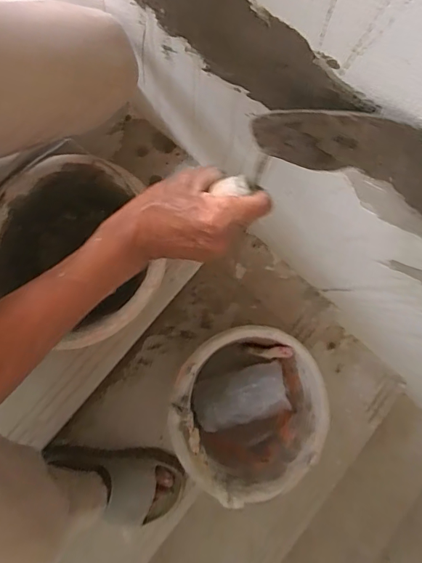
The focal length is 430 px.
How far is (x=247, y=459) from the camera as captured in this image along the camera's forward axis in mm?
820

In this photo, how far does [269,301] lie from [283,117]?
0.658 meters

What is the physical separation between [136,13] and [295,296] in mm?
660

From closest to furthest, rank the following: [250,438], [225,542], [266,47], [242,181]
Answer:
[266,47]
[242,181]
[250,438]
[225,542]

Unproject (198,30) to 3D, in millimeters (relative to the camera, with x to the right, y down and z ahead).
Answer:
(-11, -221, 336)

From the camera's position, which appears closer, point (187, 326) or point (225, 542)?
point (187, 326)

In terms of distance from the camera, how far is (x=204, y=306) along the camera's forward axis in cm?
93.0

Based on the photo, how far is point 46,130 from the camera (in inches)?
16.48

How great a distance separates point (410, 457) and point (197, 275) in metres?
0.853

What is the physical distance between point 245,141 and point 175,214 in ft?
0.641

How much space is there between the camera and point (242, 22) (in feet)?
0.914

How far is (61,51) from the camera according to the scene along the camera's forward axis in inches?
14.68

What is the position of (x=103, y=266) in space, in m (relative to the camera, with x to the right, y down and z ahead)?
(-0.090, -0.018, 0.359)

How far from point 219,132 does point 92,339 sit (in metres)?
0.311

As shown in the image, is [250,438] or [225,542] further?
[225,542]

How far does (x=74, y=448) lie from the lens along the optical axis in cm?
89.7

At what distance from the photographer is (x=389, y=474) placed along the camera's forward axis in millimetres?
1373

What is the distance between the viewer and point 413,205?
357 mm

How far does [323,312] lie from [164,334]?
0.330 metres

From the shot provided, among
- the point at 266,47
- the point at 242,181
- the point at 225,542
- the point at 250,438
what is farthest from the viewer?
the point at 225,542

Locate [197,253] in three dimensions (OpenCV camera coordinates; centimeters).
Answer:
(-1.4, -3.1, 38.4)

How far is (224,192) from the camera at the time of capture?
36.4 cm
